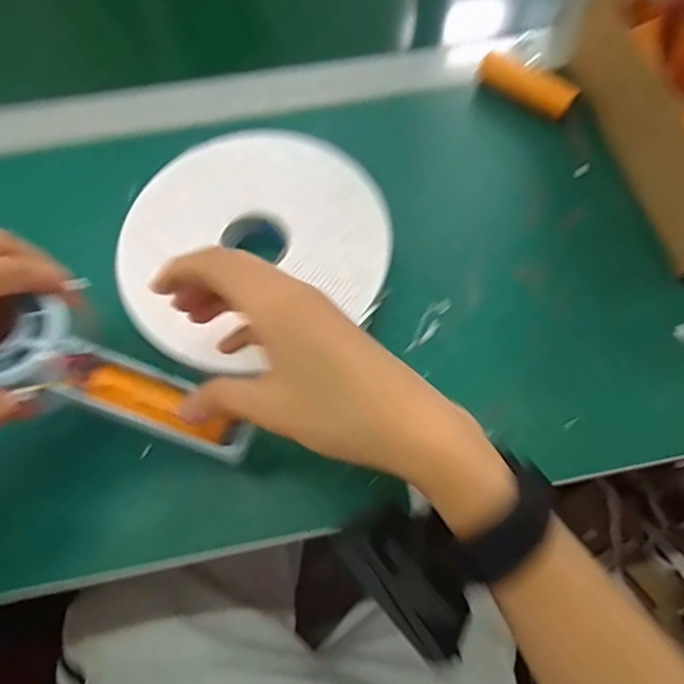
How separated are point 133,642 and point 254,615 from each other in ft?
0.308

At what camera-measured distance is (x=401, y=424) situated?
0.203 m

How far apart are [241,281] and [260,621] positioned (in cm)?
34.5

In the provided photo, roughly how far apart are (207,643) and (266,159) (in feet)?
1.162

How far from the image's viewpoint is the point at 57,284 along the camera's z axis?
0.849 ft

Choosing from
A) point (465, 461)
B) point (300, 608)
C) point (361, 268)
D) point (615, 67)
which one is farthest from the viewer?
point (300, 608)

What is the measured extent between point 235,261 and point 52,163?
26.2cm

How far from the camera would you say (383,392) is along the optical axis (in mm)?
203

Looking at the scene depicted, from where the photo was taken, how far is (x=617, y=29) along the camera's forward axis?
361mm

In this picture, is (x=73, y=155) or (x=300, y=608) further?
(x=300, y=608)

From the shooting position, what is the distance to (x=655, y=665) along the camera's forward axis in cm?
20.3

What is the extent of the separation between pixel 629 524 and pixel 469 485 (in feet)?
2.105

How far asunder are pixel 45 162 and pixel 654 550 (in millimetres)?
810

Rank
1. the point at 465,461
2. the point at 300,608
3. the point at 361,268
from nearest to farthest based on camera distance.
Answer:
1. the point at 465,461
2. the point at 361,268
3. the point at 300,608

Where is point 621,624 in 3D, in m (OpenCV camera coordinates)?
(0.111, 0.113, 0.208)

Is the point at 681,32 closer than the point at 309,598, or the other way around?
the point at 681,32

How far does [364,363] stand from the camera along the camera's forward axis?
204 mm

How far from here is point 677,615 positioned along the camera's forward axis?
698 mm

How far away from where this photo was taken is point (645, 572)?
0.704m

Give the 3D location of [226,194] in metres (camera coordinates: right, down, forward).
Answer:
(-0.074, -0.095, 0.357)

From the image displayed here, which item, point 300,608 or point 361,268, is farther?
point 300,608

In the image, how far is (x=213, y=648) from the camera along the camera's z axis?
406 mm

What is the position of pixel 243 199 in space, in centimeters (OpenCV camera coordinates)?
(-6.3, -9.1, 35.6)
